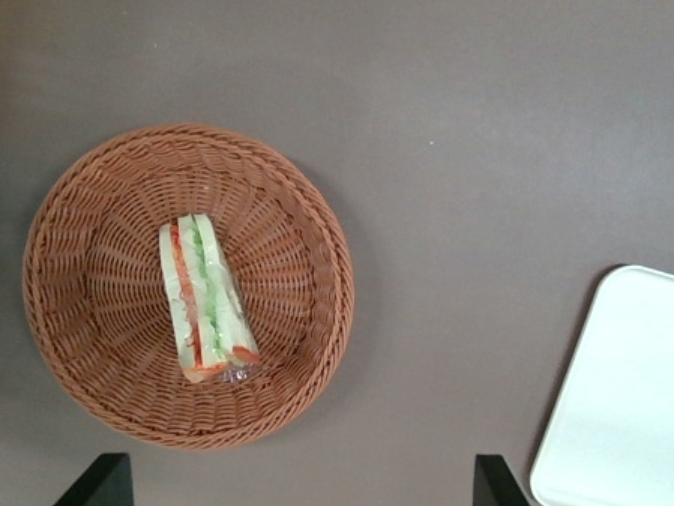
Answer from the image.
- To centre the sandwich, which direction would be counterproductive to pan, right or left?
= right
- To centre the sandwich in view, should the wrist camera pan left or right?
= left
